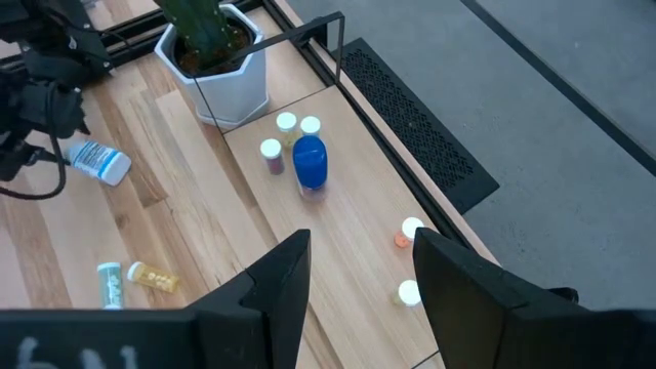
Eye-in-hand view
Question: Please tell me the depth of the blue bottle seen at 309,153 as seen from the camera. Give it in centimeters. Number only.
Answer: 39.3

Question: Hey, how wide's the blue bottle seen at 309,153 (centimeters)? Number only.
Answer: 3.6

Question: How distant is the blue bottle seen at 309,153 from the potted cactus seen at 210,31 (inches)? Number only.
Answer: 7.8

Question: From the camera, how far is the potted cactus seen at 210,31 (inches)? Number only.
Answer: 16.2

